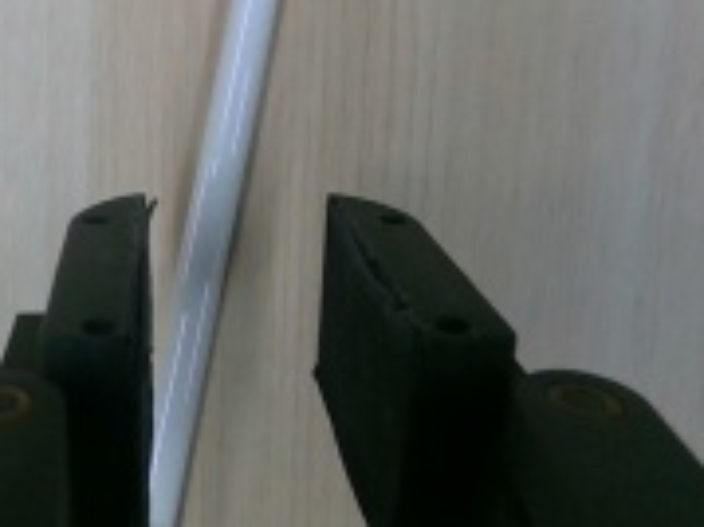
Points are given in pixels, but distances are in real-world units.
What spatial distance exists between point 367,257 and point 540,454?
0.027 meters

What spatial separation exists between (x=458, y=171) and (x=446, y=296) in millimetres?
49

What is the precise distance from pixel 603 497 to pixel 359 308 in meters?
0.031

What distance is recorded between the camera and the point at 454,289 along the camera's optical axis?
0.084m

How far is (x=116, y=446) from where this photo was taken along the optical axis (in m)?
0.074

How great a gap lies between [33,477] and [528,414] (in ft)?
0.133

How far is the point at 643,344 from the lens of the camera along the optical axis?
13.9 centimetres

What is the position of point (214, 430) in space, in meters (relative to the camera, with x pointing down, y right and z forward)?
(0.026, -0.022, 0.134)

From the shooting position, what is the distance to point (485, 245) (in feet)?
0.434

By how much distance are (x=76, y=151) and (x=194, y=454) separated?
0.167 ft

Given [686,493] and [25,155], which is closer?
[686,493]

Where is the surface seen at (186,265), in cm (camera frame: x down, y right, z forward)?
(0.0, -2.5, 12.7)

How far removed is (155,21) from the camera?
11.8cm

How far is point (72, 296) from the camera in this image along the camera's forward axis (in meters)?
0.077

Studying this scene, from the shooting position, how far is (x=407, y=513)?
0.081 metres

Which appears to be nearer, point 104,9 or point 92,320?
point 92,320

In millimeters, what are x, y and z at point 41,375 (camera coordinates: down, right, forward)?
(10, -27, 71)

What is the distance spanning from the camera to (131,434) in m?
0.074

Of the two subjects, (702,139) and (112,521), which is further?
(702,139)

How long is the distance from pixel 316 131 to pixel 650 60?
0.047 meters

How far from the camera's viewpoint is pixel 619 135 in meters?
0.131
